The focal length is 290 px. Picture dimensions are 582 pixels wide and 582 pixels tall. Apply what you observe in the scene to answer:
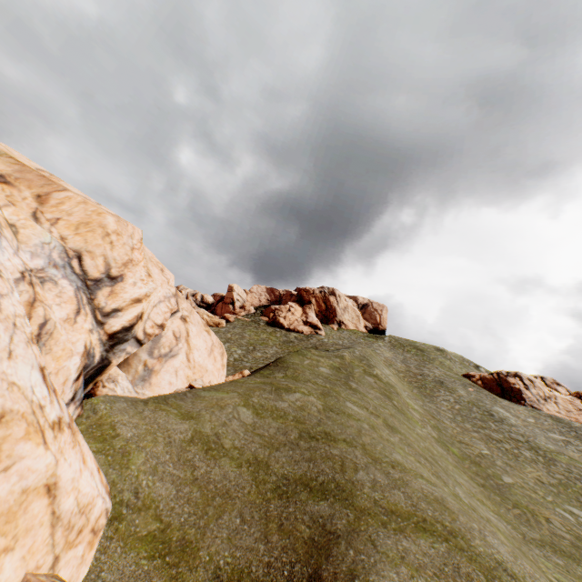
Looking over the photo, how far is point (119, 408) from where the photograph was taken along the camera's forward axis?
1044 centimetres

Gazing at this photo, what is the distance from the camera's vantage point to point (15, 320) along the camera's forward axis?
5949 mm

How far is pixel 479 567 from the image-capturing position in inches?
270

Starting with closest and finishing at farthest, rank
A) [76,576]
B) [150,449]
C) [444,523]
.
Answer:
1. [76,576]
2. [444,523]
3. [150,449]

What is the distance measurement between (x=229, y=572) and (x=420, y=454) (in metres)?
11.7

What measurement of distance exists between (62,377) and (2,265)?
146 inches

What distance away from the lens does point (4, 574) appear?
4.29m

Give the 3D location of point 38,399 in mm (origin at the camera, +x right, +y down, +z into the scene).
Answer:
(-4952, 2133, 5711)

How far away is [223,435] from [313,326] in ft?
172

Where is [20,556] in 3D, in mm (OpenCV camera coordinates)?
(-4253, 4167, 4574)

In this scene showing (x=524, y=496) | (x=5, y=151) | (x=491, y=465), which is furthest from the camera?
(x=491, y=465)

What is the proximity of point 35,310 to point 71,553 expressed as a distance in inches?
212

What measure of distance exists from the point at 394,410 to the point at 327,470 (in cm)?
1321

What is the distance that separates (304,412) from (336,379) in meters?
8.97

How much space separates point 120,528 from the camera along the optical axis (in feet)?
22.9

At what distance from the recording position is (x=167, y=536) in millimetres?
7129

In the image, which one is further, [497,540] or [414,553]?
[497,540]

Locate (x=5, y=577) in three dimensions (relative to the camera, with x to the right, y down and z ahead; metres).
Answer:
(-4.23, 4.26, 4.32)

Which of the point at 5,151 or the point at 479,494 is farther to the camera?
the point at 479,494

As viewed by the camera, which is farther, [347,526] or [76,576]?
[347,526]

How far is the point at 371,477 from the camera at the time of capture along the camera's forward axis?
9.80 meters

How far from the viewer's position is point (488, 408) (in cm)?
3362

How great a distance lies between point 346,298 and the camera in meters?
78.1
